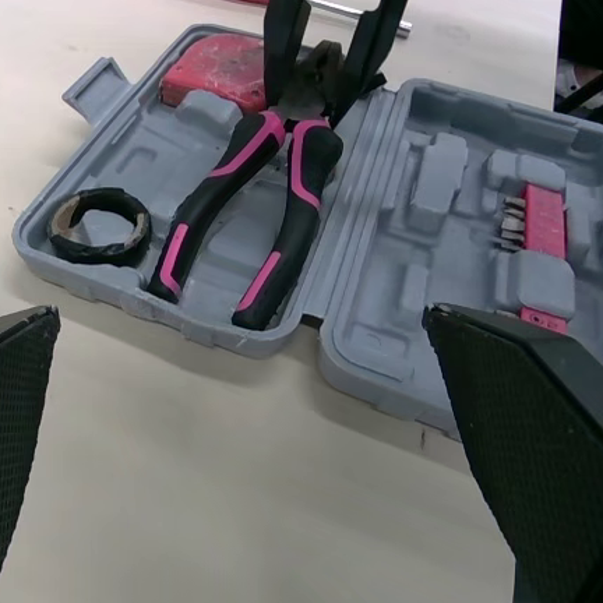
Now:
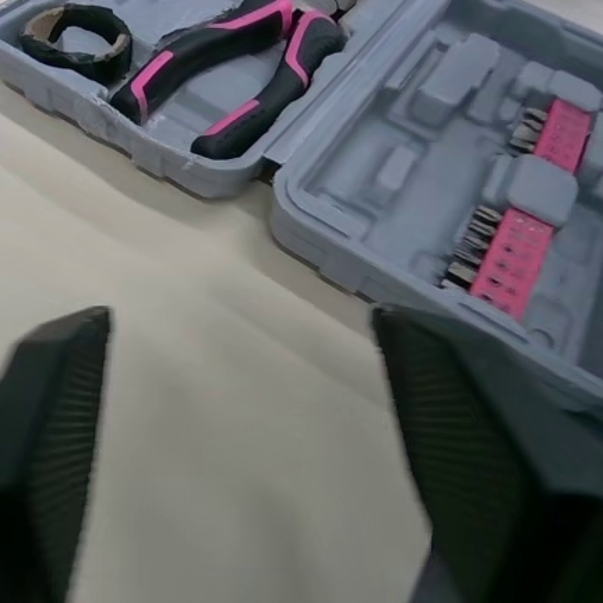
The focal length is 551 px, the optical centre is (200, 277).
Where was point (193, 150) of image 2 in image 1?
[237, 321]
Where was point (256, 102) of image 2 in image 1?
[277, 254]
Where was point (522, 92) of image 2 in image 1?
[497, 182]
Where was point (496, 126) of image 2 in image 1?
[483, 217]
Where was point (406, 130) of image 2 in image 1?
[408, 240]
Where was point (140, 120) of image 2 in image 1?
[180, 297]
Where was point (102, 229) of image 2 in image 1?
[173, 411]
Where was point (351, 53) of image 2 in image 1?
[344, 182]
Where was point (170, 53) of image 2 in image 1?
[186, 224]
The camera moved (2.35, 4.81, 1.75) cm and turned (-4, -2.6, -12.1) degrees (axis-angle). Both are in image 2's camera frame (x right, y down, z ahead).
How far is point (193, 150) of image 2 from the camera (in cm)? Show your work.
Match in image 1: (237, 321)
Lens distortion: small
Corrected for the turn = (237, 321) rotated by (4, 2.6, 12.1) degrees = (256, 292)
Shift in y = 292 - 150 = 142 px
Pixels from centre = 292 - 277 = 15 px
Depth = (focal length × move down - pixels from centre × move ahead) / shift = (551 × 4.81 - 15 × 1.75) / 142 = (2650.31 - 26.25) / 142 = 2624.06 / 142 = 18.5 cm
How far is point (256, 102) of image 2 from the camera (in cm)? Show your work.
Match in image 1: (277, 254)
Lens distortion: small
Corrected for the turn = (277, 254) rotated by (4, 2.6, 12.1) degrees = (310, 235)
Shift in y = 235 - 102 = 133 px
Pixels from centre = 235 - 277 = -42 px
Depth = (focal length × move down - pixels from centre × move ahead) / shift = (551 × 4.81 - (-42) × 1.75) / 133 = (2650.31 - (-73.5)) / 133 = 2723.81 / 133 = 20.5 cm
